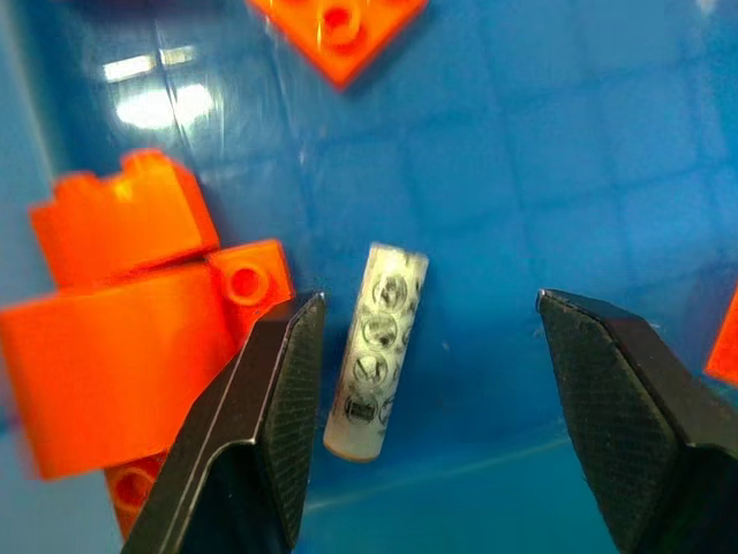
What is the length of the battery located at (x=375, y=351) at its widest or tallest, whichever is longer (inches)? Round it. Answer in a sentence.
Judging from the image, the battery located at (x=375, y=351) is about 2 inches long.
